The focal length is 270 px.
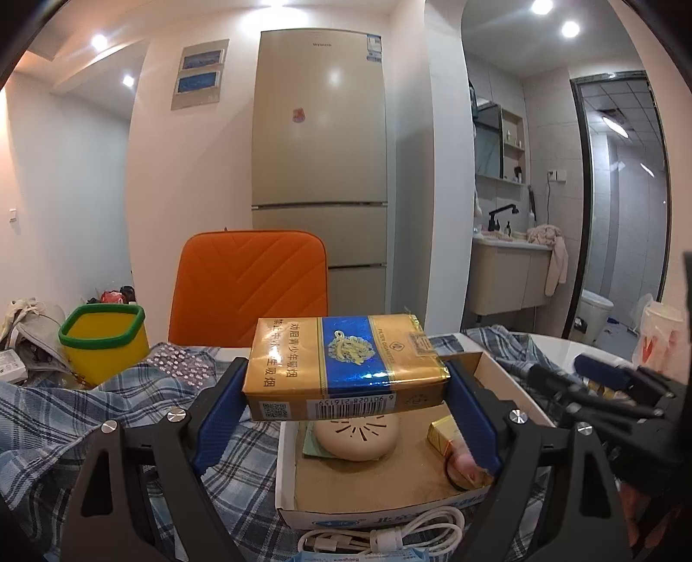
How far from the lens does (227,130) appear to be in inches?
47.10

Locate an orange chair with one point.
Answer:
[251, 285]

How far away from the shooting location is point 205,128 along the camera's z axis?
1.16 m

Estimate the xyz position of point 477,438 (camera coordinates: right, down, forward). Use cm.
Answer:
(4.3, 4.9, 6.8)

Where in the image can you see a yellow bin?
[104, 341]

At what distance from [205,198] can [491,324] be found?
2.21 metres

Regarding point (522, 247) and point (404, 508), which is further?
point (522, 247)

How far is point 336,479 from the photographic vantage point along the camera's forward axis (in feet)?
0.60

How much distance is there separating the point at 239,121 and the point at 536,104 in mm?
2254

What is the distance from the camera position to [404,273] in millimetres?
1485

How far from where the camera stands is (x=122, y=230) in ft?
7.33

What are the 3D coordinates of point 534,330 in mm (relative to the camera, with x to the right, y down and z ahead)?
(1538, 339, 1729)

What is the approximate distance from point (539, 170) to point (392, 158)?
4.172ft

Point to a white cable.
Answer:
[389,535]

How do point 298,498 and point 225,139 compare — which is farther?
point 225,139

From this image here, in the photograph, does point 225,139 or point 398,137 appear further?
point 398,137

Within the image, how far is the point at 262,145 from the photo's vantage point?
84.3 centimetres

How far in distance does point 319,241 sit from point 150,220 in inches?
55.13

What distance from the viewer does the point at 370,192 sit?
97.5 centimetres

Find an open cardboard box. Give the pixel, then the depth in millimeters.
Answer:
(286,466), 165 millimeters

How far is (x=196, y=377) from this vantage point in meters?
0.29
